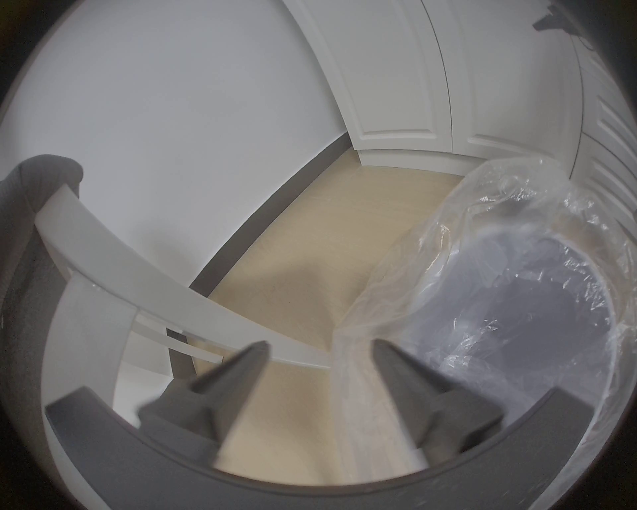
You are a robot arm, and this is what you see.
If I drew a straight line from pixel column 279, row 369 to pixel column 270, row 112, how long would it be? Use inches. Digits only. 34
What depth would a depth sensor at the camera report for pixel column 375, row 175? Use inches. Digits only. 26
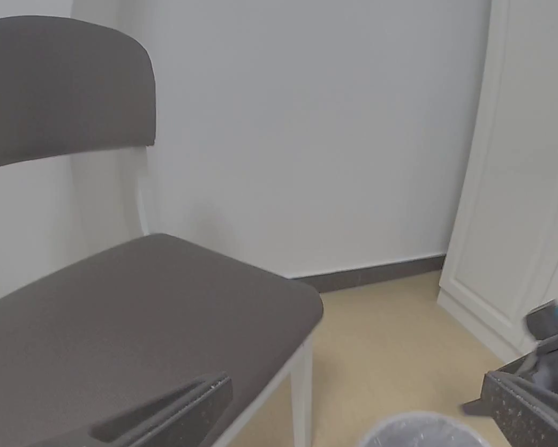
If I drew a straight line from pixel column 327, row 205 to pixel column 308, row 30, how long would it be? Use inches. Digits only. 22
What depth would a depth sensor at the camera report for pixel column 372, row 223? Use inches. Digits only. 40
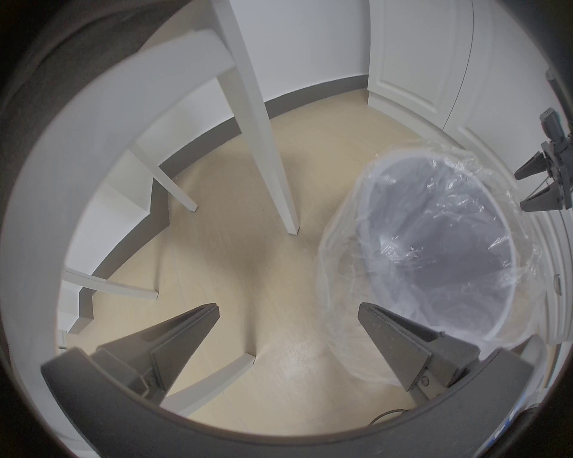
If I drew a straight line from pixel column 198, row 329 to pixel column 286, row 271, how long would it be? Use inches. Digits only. 12
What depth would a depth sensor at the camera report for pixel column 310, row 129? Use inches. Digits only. 23
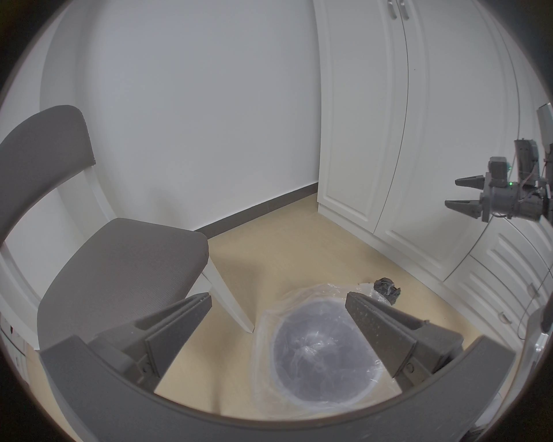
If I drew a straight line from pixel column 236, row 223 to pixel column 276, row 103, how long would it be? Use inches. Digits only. 28
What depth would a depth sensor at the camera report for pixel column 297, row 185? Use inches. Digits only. 41
